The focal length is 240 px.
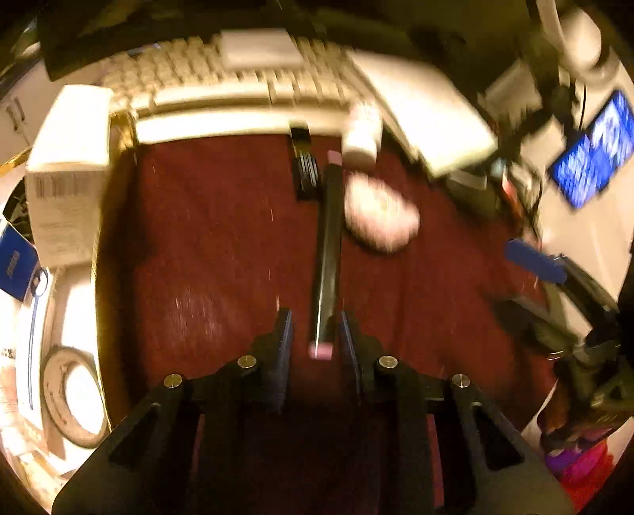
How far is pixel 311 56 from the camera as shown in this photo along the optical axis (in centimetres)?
21.3

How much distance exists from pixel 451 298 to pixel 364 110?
182mm

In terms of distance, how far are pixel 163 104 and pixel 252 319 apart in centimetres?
19.1

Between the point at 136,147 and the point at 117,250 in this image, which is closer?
the point at 117,250

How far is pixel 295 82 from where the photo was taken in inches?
7.62

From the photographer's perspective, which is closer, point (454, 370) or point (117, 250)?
point (117, 250)

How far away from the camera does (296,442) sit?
109 mm

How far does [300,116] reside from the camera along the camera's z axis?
0.203 metres

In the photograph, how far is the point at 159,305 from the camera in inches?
4.62

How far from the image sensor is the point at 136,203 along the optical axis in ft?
0.440

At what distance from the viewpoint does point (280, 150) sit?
18.6cm

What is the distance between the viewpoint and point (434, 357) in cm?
15.3

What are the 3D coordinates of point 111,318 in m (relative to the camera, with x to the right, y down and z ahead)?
(-0.115, 0.034, 0.100)

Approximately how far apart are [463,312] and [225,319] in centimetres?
18.3

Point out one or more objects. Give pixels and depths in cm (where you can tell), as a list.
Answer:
- white box (67, 170)
- maroon cloth (206, 245): 14.0 cm
- tape roll (75, 396)
- pompom (380, 213): 15.2 cm
- keyboard (222, 79): 16.9 cm
- white pill bottle (363, 134): 18.3 cm

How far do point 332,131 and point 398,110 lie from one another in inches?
2.85

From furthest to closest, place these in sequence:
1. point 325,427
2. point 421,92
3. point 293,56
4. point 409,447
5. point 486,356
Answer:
point 421,92 > point 293,56 > point 486,356 > point 325,427 > point 409,447

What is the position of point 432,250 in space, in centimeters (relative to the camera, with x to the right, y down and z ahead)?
(10.0, -0.8, 19.0)
